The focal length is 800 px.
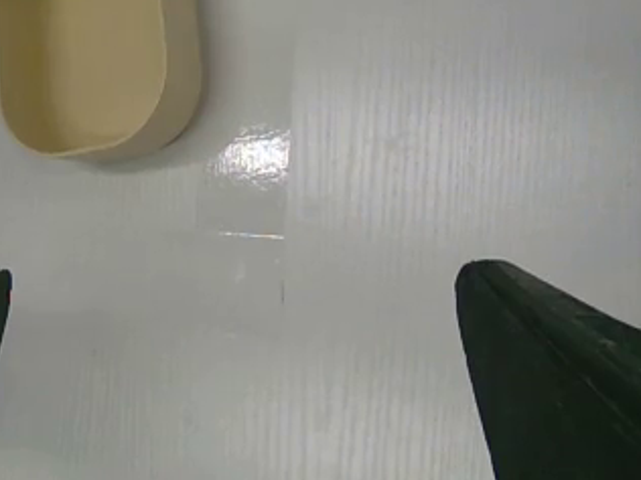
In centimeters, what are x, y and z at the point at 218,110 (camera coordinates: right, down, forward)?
(-5.0, -6.4, 38.7)

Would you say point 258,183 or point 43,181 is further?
point 43,181

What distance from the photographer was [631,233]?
332 mm

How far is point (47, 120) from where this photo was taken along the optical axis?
39.7cm

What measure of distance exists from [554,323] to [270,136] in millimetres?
282

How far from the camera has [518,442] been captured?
4.83 inches

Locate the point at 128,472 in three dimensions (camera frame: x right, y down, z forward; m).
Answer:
(-0.096, 0.117, 0.399)

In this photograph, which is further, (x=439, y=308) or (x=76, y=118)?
(x=76, y=118)

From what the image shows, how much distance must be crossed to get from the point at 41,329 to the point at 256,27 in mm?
196

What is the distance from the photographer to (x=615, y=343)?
100 millimetres

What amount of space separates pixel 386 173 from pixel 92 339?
17.5 centimetres

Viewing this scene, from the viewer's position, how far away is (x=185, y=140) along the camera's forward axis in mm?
393

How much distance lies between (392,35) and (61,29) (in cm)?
17.9

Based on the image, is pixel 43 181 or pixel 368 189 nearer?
pixel 368 189

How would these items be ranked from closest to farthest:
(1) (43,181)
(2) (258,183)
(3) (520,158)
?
(3) (520,158)
(2) (258,183)
(1) (43,181)

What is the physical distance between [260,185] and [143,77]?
0.09 metres

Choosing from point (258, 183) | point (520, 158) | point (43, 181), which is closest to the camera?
point (520, 158)

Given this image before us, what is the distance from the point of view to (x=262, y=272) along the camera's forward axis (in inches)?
14.91

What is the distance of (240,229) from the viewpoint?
38.3 cm

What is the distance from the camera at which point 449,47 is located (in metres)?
0.35

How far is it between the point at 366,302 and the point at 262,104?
0.11 metres

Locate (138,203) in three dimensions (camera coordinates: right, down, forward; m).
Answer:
(-0.093, -0.018, 0.400)

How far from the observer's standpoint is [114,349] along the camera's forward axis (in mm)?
403
